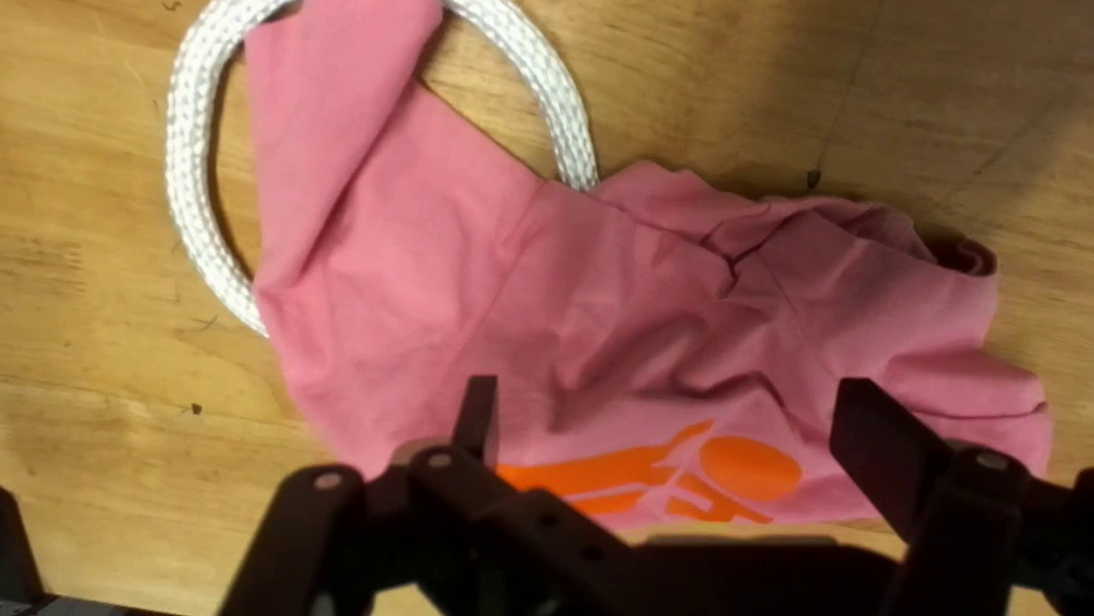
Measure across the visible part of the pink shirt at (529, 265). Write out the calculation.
Physical size ≈ 27.2 cm
Edge pixels: (260, 211), (1006, 362)
Size in the image = √((1006 − 260)² + (362 − 211)²) = 761 px
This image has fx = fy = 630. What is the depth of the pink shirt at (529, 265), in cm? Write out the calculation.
Distance from the camera = focal length × physical size / size in the image = 630 × 27.2 / 761 = 22.5 cm
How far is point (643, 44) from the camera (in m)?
0.198
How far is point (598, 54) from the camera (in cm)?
20.1
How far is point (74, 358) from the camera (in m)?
0.274
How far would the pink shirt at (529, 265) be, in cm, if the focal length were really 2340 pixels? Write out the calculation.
Distance from the camera = focal length × physical size / size in the image = 2340 × 27.2 / 761 = 83.6 cm
